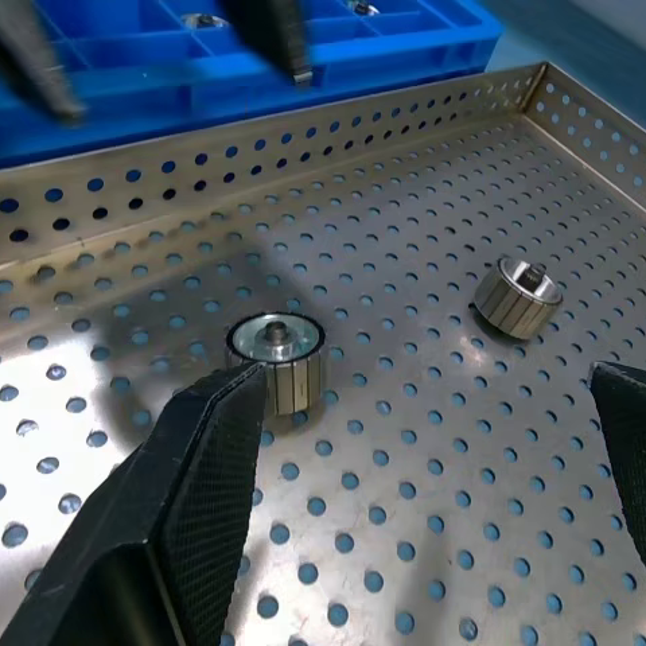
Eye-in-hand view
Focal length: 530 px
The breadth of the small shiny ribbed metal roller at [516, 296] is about 3.2 cm.
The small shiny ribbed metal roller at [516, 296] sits 22.7 cm from the camera.
